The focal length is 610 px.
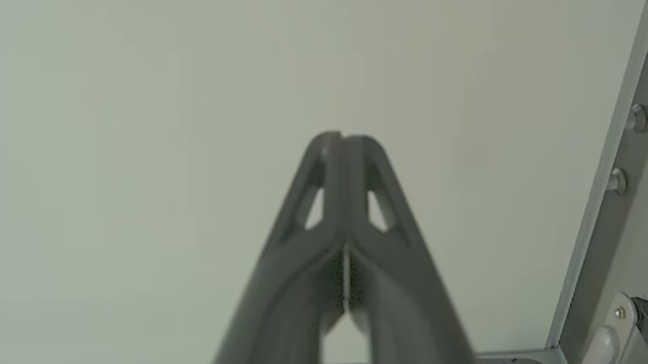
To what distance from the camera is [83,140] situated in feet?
2.261

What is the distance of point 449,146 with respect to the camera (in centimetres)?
74.0

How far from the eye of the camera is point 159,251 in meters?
0.791

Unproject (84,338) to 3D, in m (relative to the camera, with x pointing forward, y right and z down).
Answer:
(0.867, -0.328, 0.214)

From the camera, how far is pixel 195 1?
61.0cm

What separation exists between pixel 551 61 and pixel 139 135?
477mm

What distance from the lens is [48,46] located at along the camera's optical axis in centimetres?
62.2

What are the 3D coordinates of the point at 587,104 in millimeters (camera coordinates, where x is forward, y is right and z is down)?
(718, 314, -92)

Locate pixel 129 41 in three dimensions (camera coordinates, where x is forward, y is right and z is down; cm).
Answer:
(62.7, -20.4, -14.7)

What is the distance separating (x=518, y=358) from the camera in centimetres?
95.6

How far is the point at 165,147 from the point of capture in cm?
70.5

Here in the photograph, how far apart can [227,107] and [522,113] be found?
346 millimetres

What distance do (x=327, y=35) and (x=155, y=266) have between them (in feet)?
1.251

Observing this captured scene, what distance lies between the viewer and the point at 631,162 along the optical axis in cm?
83.6

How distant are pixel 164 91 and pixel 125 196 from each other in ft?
0.497

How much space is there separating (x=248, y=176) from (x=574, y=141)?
0.401 m

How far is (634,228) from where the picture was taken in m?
0.837

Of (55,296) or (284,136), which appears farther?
(55,296)

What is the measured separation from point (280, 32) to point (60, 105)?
0.256m
